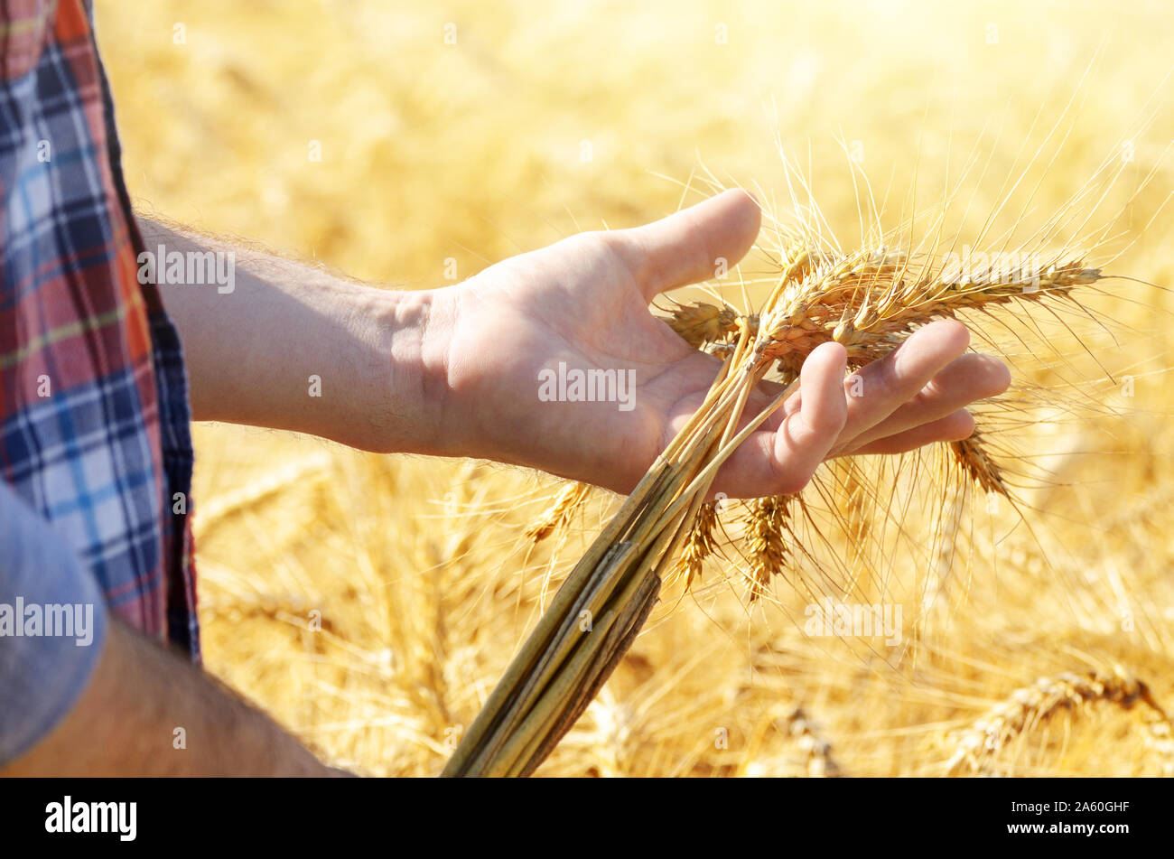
- the bundle of wheat z distance from camera (centimetres): 52.1
- width across the bundle of wheat (centimetres): 8.6
